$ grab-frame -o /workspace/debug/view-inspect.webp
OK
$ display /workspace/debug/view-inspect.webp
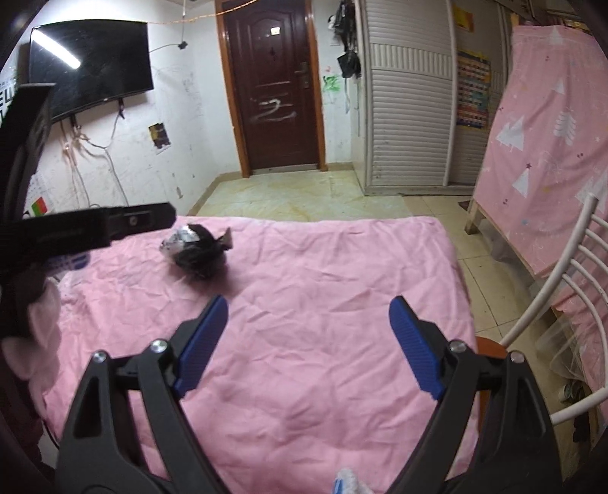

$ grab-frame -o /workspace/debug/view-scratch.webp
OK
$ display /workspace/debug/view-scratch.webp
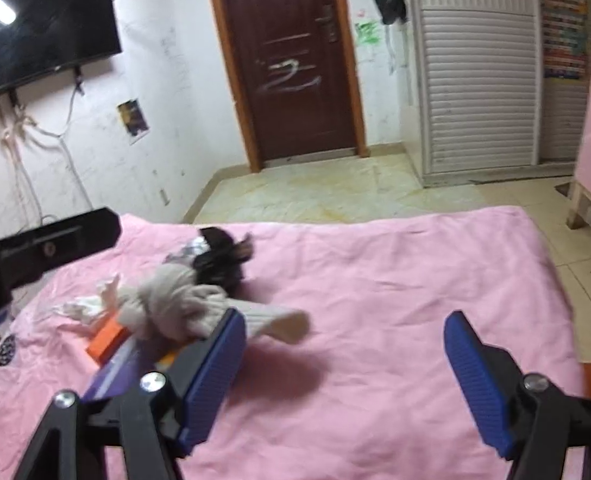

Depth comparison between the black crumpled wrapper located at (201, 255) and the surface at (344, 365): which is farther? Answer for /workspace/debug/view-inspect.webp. The black crumpled wrapper located at (201, 255).
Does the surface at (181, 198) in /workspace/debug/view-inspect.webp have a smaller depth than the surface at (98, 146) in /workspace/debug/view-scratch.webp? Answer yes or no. No.
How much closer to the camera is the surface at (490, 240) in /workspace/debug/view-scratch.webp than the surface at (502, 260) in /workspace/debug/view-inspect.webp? 0.85m.
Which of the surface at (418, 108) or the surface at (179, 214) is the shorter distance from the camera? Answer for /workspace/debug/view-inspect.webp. The surface at (418, 108).
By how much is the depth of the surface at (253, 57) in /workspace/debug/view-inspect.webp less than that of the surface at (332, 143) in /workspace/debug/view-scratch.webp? 0.73m.
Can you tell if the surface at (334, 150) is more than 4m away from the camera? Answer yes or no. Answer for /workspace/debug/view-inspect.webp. No.
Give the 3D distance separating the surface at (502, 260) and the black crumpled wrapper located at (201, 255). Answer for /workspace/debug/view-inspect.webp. Approx. 1.61m.
